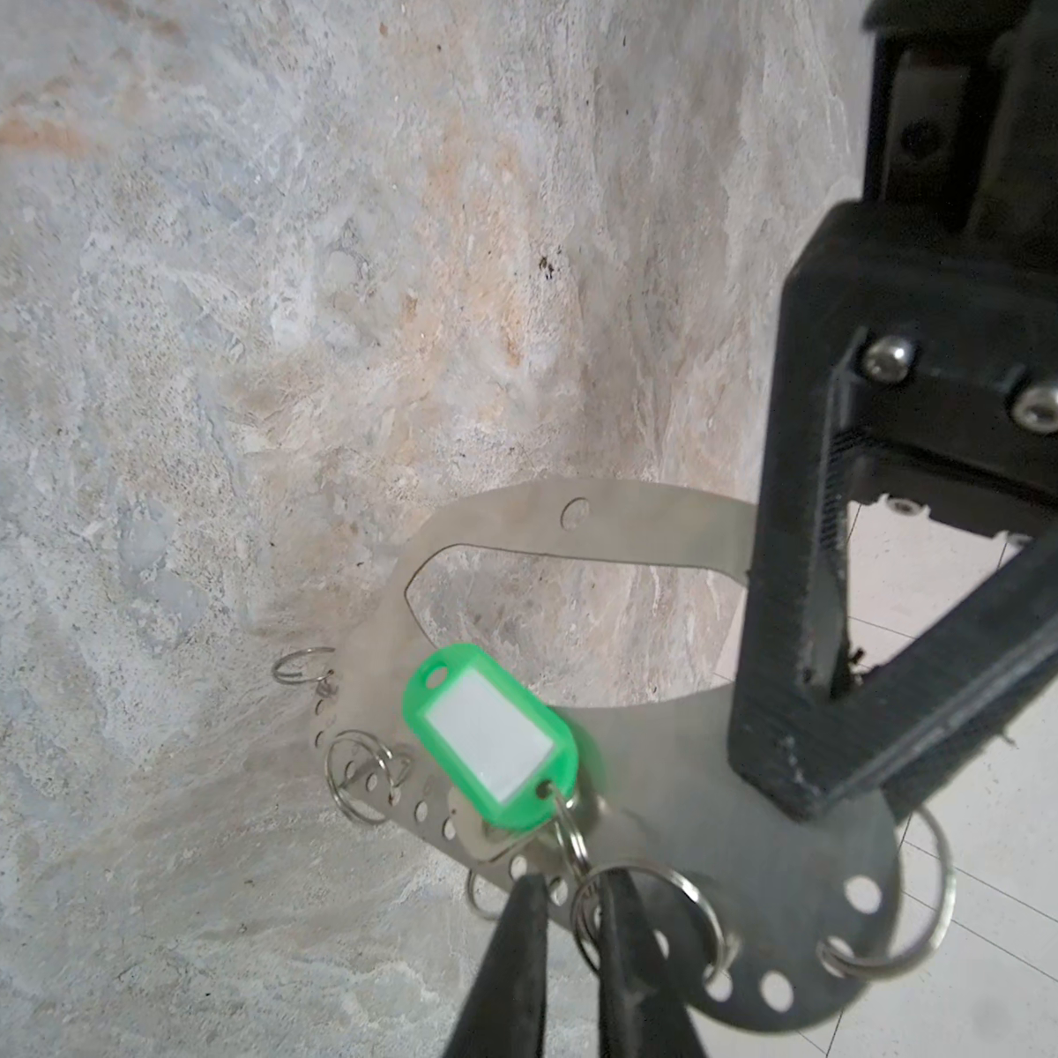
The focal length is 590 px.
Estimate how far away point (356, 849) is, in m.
0.313
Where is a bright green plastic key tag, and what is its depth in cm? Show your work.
Location: (498, 740)
Endpoints: (450, 778), (531, 693)
Apparent span = √((531 - 450)² + (778 - 693)²) = 117 px
Real span ≈ 2.0 cm
Depth = focal length × real span / apparent span = 590 × 2.0 / 117 = 10.1 cm
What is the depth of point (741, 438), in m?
0.513
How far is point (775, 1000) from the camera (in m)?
0.083
